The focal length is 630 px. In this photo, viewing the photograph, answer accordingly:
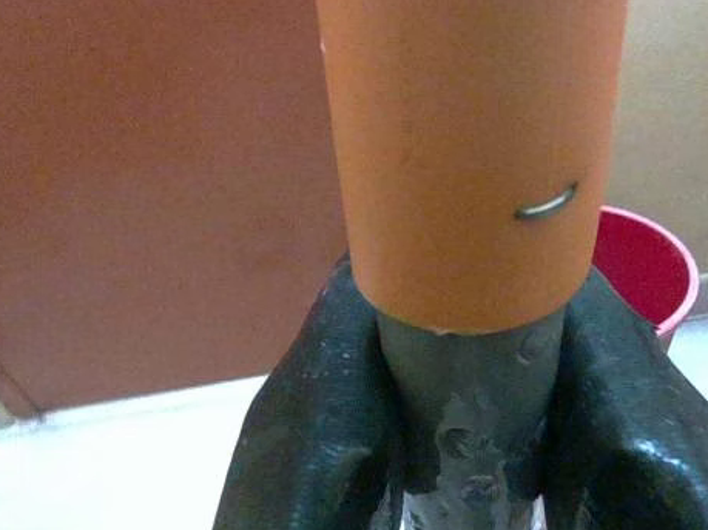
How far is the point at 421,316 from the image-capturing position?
0.060 m

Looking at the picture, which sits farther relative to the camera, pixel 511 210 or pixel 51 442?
pixel 51 442

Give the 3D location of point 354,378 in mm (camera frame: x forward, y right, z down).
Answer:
(64, 0, 11)

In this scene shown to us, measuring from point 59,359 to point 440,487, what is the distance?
1.032 m

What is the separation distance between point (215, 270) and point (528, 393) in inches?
34.12

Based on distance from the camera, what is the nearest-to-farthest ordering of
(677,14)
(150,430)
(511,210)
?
(511,210) < (677,14) < (150,430)

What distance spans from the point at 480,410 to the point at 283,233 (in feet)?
2.685

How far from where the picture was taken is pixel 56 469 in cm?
101.4

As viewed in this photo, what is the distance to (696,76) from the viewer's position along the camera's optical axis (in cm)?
75.2

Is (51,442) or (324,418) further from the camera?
(51,442)

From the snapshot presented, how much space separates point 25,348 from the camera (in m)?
0.977

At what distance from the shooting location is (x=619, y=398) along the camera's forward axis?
59mm

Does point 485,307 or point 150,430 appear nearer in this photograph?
point 485,307

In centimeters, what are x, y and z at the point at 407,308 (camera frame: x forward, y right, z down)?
(6.1, 0.5, 0.4)

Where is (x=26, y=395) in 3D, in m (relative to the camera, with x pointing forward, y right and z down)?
(1.038, -0.509, 0.204)

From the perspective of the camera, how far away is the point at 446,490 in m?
0.076

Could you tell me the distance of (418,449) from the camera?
0.073m

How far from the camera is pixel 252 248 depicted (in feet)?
2.908

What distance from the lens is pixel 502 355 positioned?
6.1 centimetres

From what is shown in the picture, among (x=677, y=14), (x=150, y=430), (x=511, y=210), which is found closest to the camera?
(x=511, y=210)

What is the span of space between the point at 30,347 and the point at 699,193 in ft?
3.299

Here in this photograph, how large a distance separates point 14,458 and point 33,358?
0.184m

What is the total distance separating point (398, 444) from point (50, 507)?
1.055m
